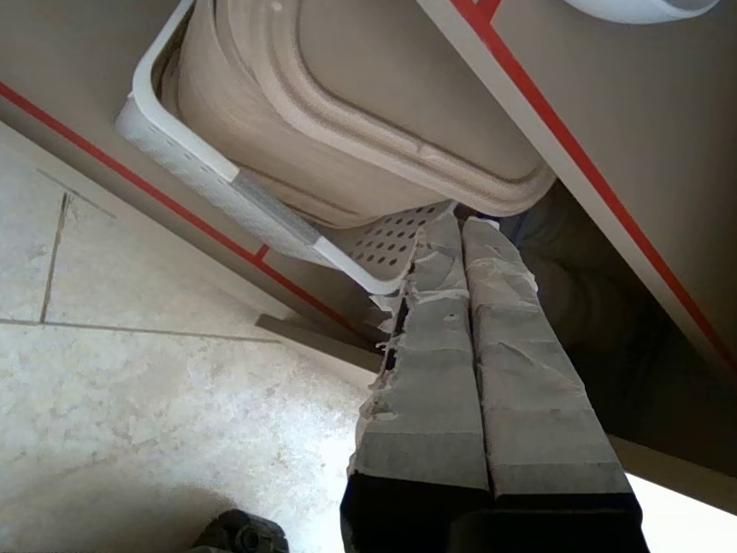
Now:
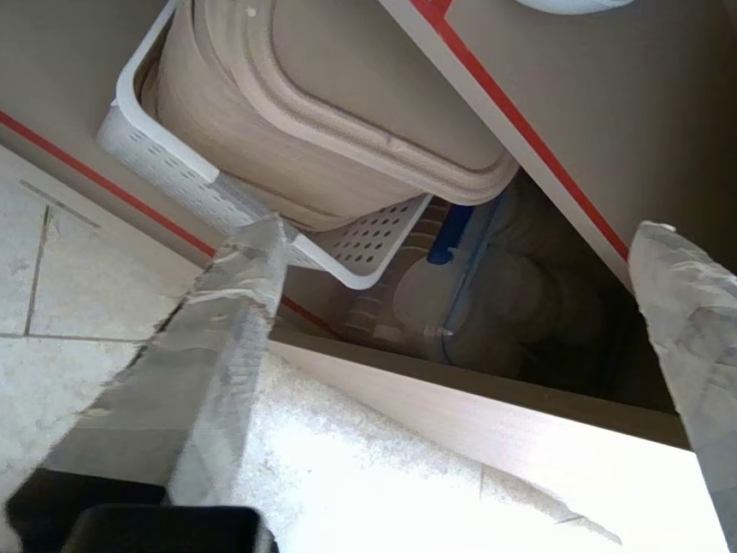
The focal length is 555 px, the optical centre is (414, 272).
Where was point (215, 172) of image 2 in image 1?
[234, 170]
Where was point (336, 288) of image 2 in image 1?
[354, 288]
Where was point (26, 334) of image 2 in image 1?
[42, 322]
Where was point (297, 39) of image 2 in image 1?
[325, 37]
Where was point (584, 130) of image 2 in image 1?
[633, 145]
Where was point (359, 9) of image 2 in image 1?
[393, 4]
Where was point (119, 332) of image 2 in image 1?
[135, 322]
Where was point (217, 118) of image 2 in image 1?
[238, 115]
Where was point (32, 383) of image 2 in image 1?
[47, 371]
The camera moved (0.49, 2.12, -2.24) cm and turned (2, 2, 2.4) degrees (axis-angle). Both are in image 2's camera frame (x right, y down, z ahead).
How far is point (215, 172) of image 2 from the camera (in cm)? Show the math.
Match in image 1: (234, 170)
Lens distortion: small
Without the rotation = (234, 170) rotated by (-2, -2, -2.4) degrees = (210, 197)
Disparity in y = 197 − 172 = 25 px
Pixels from centre = 197 − 272 = -75 px
Depth = (focal length × move down − pixels from centre × move ahead) / disparity = (555 × 2.12 − (-75) × (-2.24)) / 25 = (1176.6 − 168) / 25 = 1008.6 / 25 = 40.3 cm
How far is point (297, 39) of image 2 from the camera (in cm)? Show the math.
Match in image 1: (325, 37)
Lens distortion: small
Without the rotation = (325, 37) rotated by (-2, -2, -2.4) degrees = (297, 62)
Disparity in y = 62 − 39 = 23 px
Pixels from centre = 62 − 272 = -210 px
Depth = (focal length × move down − pixels from centre × move ahead) / disparity = (555 × 2.12 − (-210) × (-2.24)) / 23 = (1176.6 − 470.4) / 23 = 706.2 / 23 = 30.7 cm
